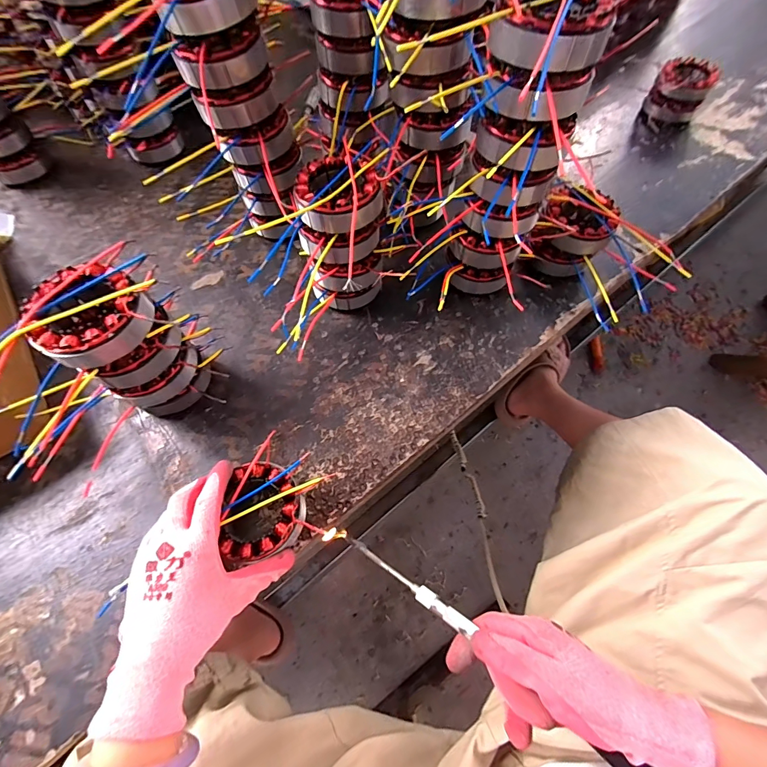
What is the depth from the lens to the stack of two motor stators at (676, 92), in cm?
63.9
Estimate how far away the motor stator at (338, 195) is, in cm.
38.1
